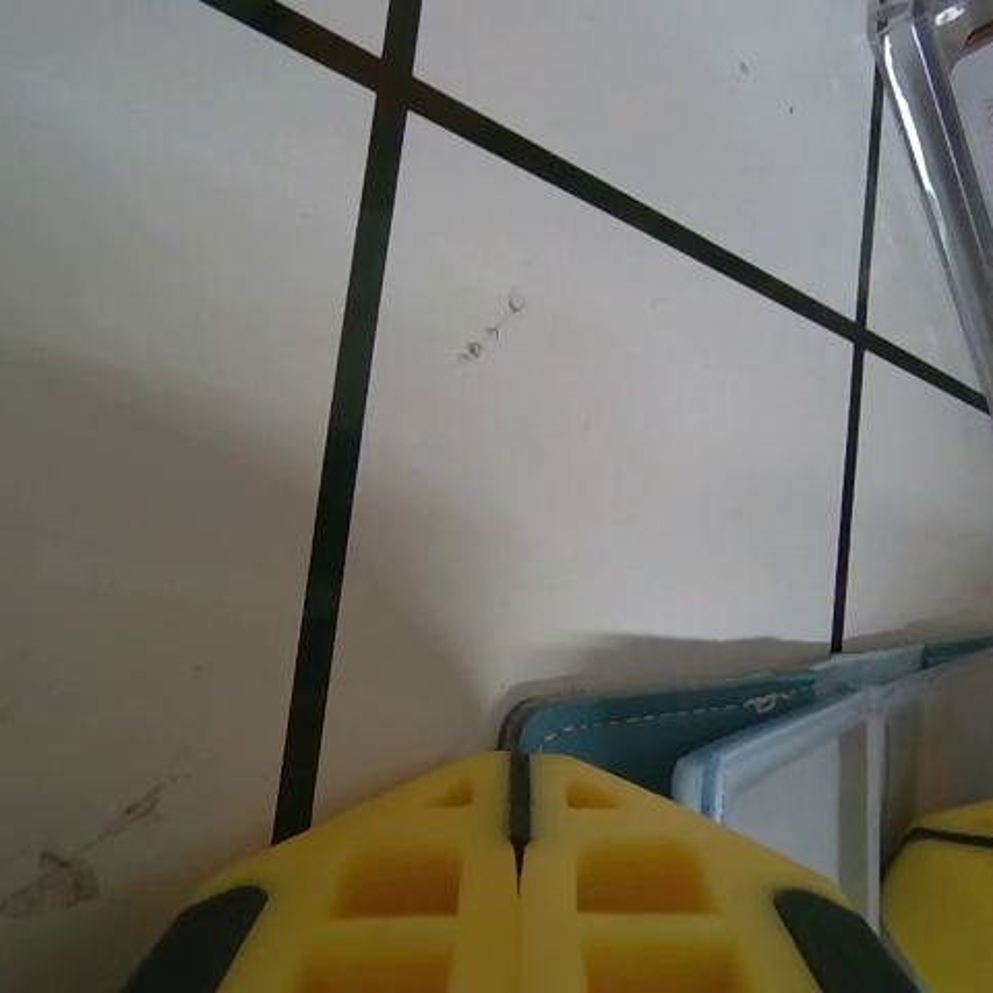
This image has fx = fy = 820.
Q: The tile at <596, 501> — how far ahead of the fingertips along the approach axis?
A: 2.7 cm
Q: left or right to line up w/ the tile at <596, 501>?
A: right
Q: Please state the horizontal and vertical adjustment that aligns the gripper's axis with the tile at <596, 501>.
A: 1.0 cm right and 2.5 cm up
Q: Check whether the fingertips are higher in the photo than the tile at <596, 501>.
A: no
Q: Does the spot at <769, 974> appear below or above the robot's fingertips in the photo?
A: below
